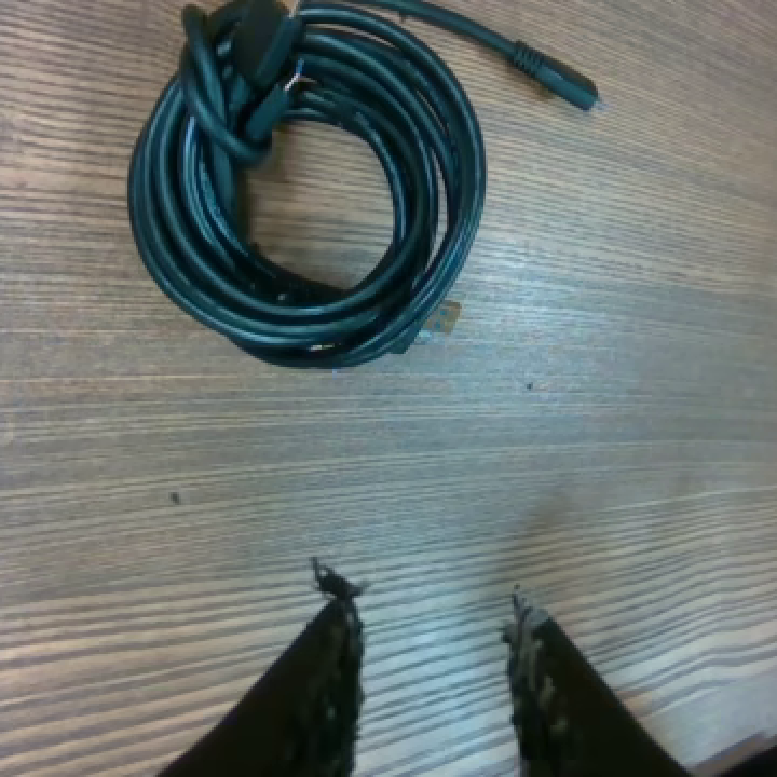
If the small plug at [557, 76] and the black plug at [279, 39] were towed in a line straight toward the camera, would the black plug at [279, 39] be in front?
yes

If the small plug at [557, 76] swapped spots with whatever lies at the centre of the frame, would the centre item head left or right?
right

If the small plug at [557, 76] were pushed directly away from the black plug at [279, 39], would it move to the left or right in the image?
right

